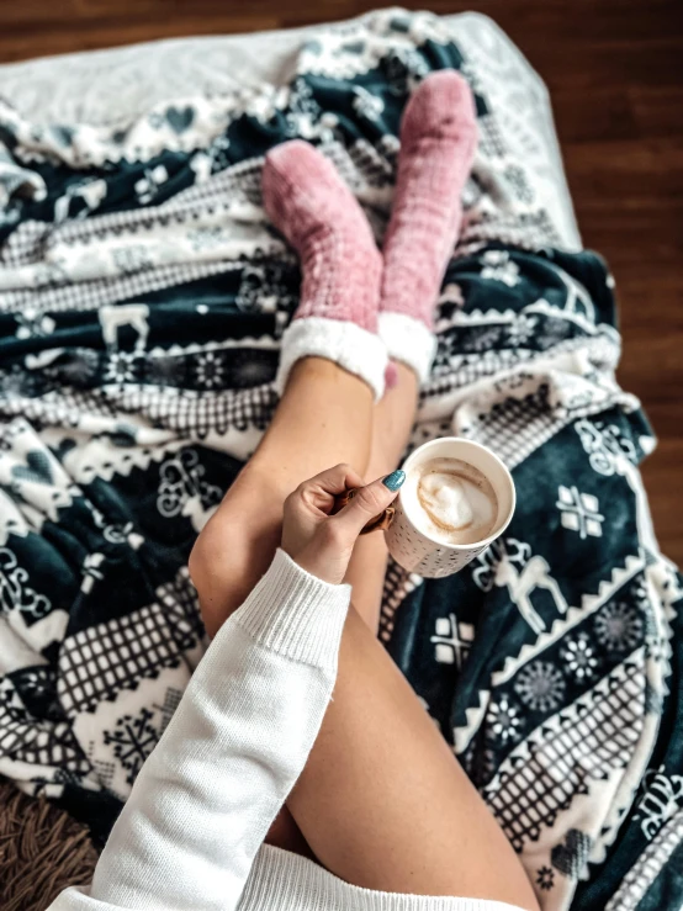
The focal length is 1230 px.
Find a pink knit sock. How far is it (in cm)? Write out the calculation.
Pixel: (424, 213)
Opposite edges: (402, 359), (449, 70)
Span in pixels = √((449 − 402)² + (359 − 70)²) = 293 px
Actual span ≈ 32.9 cm
Distance = focal length × actual span / span in pixels = 1230 × 32.9 / 293 = 138.1 cm
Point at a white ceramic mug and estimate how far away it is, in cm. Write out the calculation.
Pixel: (430, 547)
Opposite edges: (412, 571), (486, 448)
Span in pixels = √((486 − 412)² + (571 − 448)²) = 144 px
Actual span ≈ 11.3 cm
Distance = focal length × actual span / span in pixels = 1230 × 11.3 / 144 = 96.5 cm
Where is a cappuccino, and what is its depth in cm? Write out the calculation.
Pixel: (450, 501)
Opposite edges: (407, 475), (494, 526)
Span in pixels = √((494 − 407)² + (526 − 475)²) = 101 px
Actual span ≈ 8.0 cm
Distance = focal length × actual span / span in pixels = 1230 × 8.0 / 101 = 97.4 cm
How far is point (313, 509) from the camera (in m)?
1.002
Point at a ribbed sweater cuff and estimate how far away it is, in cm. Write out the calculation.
Pixel: (296, 613)
Opposite edges: (257, 586), (338, 644)
Span in pixels = √((338 − 257)² + (644 − 586)²) = 100 px
Actual span ≈ 8.0 cm
Distance = focal length × actual span / span in pixels = 1230 × 8.0 / 100 = 98.4 cm
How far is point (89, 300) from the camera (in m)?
1.362
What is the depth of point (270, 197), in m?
1.382
